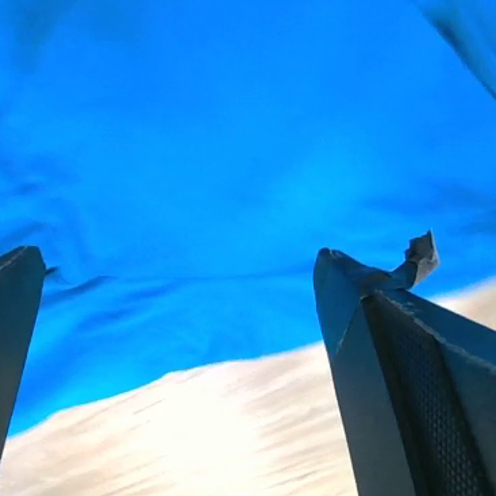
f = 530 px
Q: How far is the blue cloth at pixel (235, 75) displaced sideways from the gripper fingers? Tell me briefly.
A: I'd say 0.021 m right.
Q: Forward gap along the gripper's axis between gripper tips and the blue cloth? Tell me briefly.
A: Still 0.076 m.
